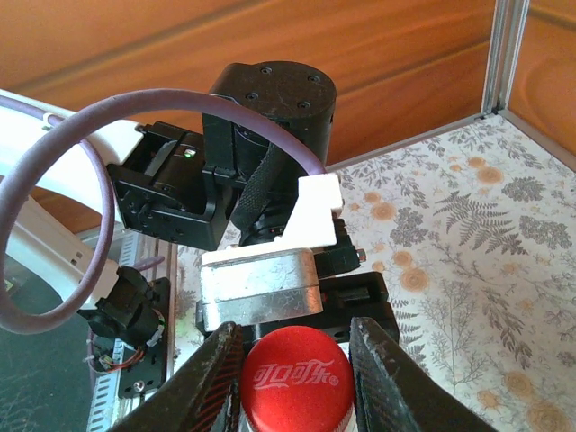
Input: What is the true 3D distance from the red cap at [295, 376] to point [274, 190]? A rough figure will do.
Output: 13 cm.
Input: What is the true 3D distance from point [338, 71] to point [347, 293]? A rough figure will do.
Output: 57 cm.
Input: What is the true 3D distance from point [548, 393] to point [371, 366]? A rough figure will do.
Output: 45 cm.
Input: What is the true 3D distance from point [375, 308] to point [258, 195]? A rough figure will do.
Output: 9 cm.
